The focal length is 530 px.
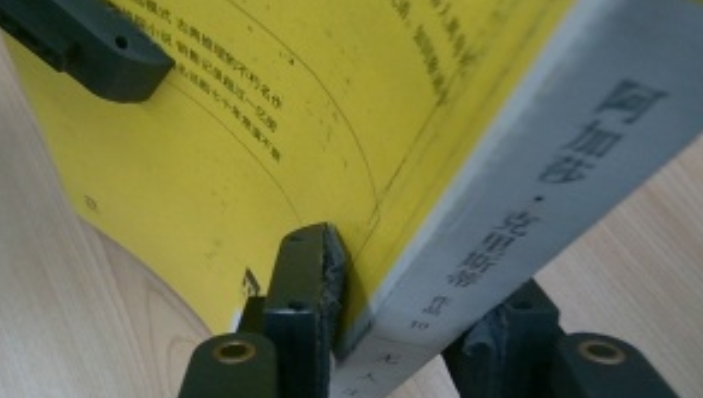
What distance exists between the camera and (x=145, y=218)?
0.649ft

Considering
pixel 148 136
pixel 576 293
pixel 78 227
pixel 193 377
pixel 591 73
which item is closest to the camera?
pixel 591 73

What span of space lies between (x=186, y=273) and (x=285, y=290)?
0.144 m

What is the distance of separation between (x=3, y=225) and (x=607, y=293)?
28.4cm

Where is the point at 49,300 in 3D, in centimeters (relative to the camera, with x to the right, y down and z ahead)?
(-14.0, 4.7, 23.6)

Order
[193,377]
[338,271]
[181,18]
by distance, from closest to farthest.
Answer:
1. [193,377]
2. [338,271]
3. [181,18]

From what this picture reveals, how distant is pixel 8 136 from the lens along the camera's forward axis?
0.280 meters

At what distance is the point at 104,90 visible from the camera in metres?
0.131

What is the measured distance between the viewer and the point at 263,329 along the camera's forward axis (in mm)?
70

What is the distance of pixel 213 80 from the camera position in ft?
0.414

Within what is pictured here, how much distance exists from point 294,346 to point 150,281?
0.188m

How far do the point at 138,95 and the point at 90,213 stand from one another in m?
0.126

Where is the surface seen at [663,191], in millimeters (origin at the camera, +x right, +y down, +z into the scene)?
(140, -3, 237)

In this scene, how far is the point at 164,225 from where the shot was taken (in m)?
0.191

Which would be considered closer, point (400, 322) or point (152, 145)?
point (400, 322)

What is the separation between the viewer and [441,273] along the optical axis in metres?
0.063

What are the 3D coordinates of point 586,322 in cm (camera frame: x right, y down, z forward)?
(9.7, 5.1, 21.3)

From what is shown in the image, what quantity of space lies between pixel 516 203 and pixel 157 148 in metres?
0.134

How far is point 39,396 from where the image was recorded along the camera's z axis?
0.216 m

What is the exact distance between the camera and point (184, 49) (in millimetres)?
126

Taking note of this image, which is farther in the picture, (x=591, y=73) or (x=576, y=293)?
(x=576, y=293)

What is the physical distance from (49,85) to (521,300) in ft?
0.578
